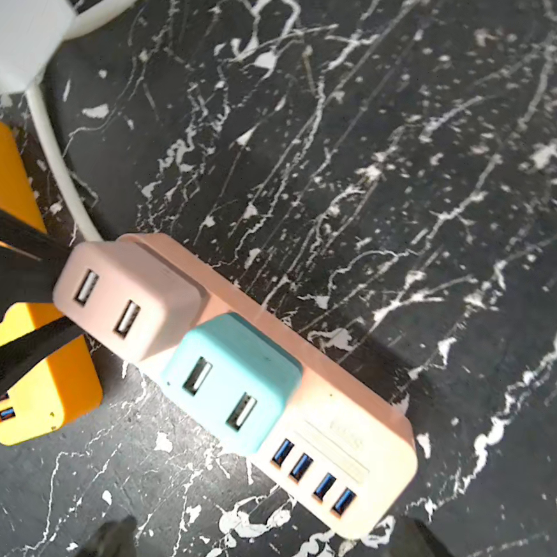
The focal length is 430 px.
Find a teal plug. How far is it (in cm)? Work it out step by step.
Location: (232, 379)
Edge pixels: (181, 341), (279, 417)
Size in pixels = √((279 − 181)² + (417 − 341)²) = 124 px
True size ≈ 4.2 cm
Distance from the camera = focal length × true size ÷ size in pixels = 430 × 4.2 ÷ 124 = 14.6 cm
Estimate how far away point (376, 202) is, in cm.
19.6
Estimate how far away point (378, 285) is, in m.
0.200
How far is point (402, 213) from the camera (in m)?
0.194
